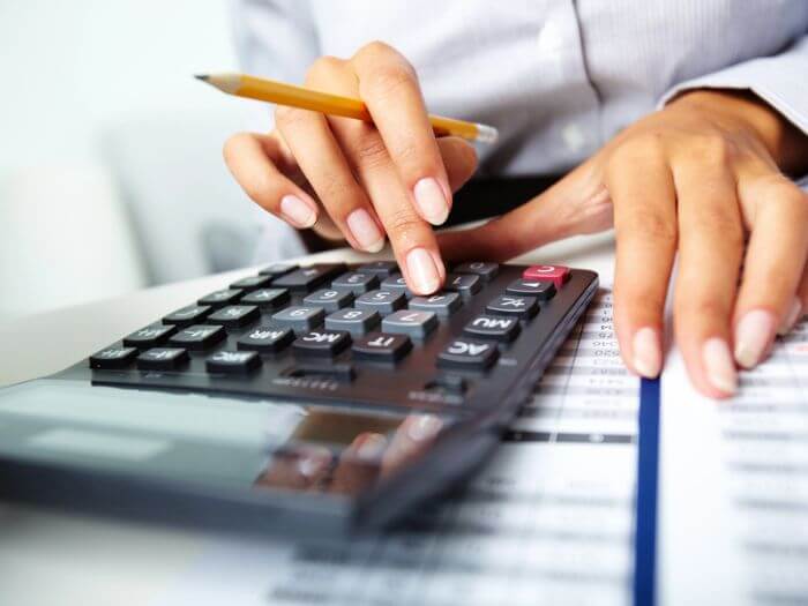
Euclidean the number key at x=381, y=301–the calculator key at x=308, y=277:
0.061 m
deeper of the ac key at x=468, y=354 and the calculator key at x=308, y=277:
the calculator key
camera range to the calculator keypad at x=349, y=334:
0.356 m
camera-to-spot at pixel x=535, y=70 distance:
0.575 m
